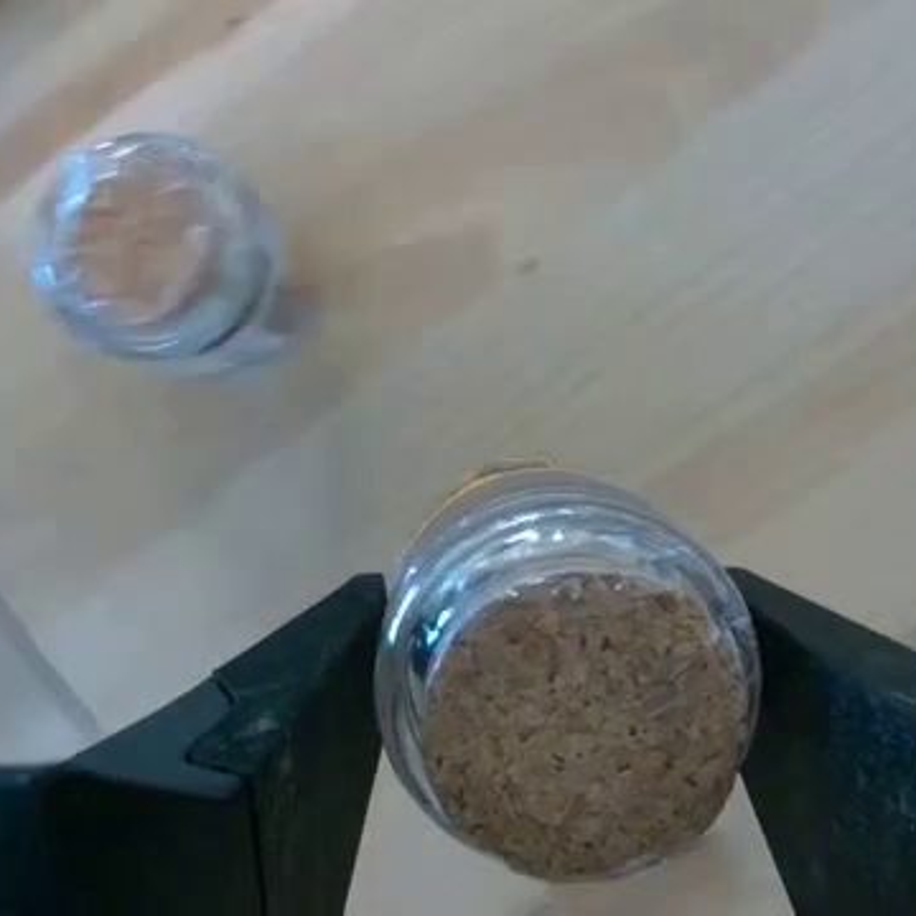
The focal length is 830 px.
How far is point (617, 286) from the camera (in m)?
0.19
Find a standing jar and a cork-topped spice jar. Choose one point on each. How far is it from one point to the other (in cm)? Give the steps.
Standing jar: pixel (153, 250), depth ≈ 14.0 cm
Cork-topped spice jar: pixel (568, 700), depth ≈ 7.8 cm
Gap across the image ≈ 8.6 cm
Depth gap = 14.0 - 7.8 = 6.2 cm
Distance = sqrt(gap across the image^2 + depth gap^2) = sqrt(8.6^2 + 6.2^2) = 10.6 cm
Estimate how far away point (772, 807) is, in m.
0.09
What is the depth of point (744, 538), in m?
0.19
